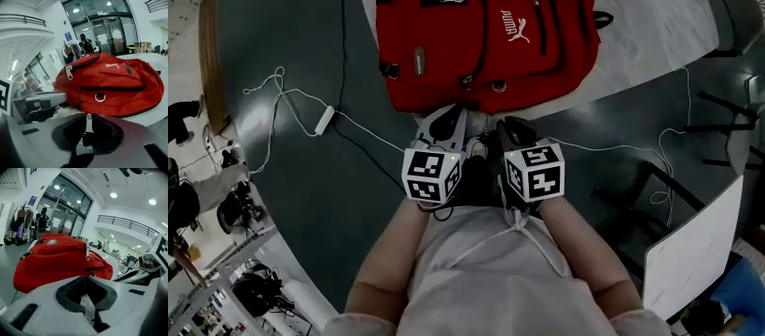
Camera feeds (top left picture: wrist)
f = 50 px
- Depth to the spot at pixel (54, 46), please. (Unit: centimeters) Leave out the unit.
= 252.2
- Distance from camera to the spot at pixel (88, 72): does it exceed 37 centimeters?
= Nope
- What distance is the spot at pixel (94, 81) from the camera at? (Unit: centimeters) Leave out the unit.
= 15.1
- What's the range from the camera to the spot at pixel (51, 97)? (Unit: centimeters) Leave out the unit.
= 11.1
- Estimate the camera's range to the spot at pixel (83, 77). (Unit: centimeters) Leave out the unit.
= 15.7
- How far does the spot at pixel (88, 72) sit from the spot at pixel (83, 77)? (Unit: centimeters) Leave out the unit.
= 2.0
